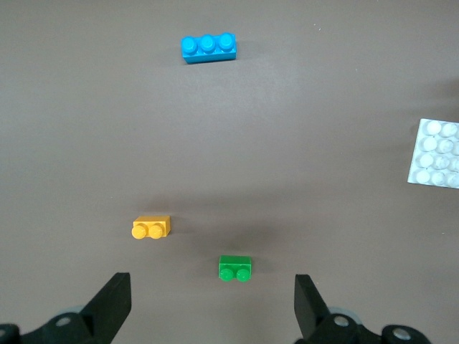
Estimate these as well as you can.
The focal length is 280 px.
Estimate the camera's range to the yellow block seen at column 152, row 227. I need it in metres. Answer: approx. 0.516 metres
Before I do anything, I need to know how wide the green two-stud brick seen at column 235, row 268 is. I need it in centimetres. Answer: approx. 6.3 centimetres
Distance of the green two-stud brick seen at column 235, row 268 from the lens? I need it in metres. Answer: approx. 0.535 metres
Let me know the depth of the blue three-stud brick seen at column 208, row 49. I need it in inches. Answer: approx. 18.5 inches
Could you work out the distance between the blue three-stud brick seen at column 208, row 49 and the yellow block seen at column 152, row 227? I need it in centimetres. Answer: approx. 33.3 centimetres
